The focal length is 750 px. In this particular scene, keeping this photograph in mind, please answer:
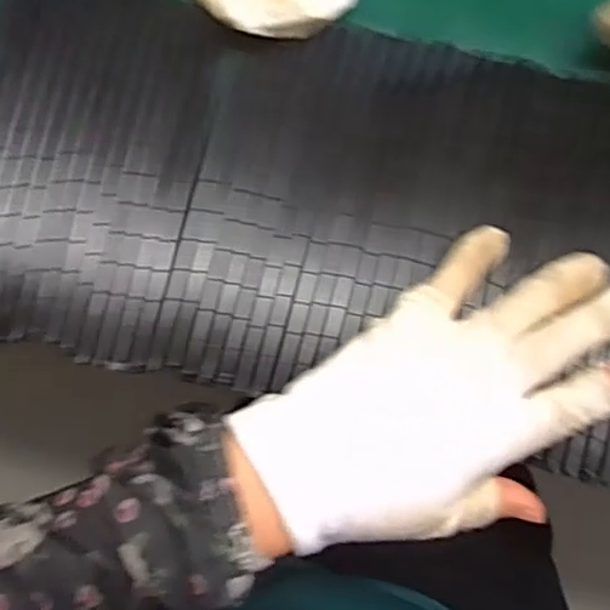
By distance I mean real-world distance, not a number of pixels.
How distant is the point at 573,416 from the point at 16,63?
0.297 meters

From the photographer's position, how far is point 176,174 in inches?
13.58

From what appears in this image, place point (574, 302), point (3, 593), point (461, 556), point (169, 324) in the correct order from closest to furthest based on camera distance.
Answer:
point (3, 593), point (574, 302), point (169, 324), point (461, 556)

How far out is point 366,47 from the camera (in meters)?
0.346

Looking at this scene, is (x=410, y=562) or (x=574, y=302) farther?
(x=410, y=562)

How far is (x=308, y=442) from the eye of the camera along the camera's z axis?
0.916 ft

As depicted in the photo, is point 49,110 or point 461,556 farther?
point 461,556

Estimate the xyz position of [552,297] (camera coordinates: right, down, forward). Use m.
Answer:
(0.101, -0.003, 0.302)

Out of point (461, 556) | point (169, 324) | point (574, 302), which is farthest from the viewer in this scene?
point (461, 556)

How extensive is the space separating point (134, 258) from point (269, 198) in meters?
0.067

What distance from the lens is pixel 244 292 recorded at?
0.333 meters

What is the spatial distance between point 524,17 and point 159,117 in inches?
6.87

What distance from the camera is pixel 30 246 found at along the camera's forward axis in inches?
13.50

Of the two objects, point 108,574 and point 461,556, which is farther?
point 461,556

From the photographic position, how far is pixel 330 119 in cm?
34.5

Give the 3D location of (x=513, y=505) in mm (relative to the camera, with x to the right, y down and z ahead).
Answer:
(86, 83, 301)

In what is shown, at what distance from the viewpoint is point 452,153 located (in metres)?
0.338

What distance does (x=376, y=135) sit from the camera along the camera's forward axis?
1.122 ft

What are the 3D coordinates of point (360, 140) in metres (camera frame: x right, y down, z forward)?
(0.025, -0.074, 0.342)

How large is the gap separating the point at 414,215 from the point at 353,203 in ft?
0.091

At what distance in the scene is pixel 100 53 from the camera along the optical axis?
1.176 feet

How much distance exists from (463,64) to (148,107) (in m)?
0.145

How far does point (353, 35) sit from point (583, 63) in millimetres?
105
